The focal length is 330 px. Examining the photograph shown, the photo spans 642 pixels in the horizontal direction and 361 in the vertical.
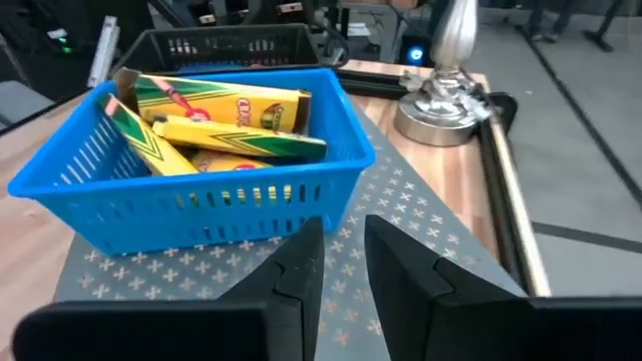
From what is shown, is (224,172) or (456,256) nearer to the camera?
(224,172)

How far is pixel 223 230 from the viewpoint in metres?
0.17

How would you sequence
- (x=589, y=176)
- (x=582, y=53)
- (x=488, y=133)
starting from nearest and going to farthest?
(x=488, y=133) < (x=589, y=176) < (x=582, y=53)

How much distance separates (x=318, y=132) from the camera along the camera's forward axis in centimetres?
23.6

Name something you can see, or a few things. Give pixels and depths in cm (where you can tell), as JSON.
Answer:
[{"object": "blue slotted plastic bin", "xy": [201, 191], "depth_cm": 14.6}, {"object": "black slotted plastic bin", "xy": [231, 45], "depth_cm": 32.7}, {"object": "wooden table", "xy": [409, 70]}, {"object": "grey perforated metal stand", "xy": [405, 209], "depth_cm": 20.4}]

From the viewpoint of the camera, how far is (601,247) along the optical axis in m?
1.53

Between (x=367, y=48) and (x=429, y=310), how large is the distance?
3082 millimetres

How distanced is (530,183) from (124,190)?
218.9 cm

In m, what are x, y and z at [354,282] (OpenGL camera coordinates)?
(0.018, -0.052, -0.165)

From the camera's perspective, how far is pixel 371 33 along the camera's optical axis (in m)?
3.10

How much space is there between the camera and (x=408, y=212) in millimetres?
202

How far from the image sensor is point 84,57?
0.80m

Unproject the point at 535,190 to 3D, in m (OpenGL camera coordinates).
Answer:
(1.226, -0.065, -1.845)

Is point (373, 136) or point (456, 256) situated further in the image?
point (373, 136)

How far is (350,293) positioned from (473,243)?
0.255 feet

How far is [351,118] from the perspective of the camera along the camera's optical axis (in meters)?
0.17

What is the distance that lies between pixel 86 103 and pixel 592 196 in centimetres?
232.1

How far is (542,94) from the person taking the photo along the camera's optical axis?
2.79 m
